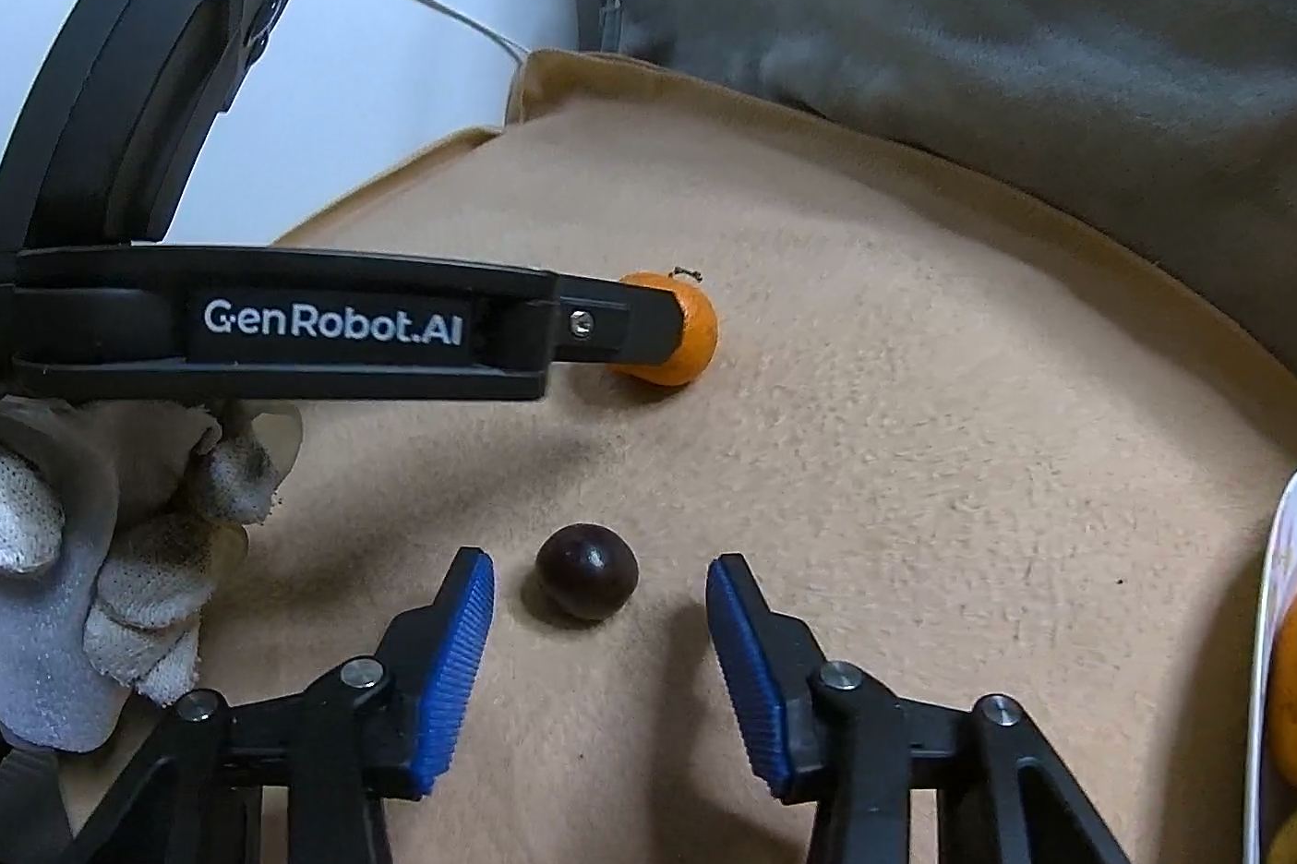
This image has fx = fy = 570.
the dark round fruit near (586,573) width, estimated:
2.4 centimeters
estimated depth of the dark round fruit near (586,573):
12.6 centimeters
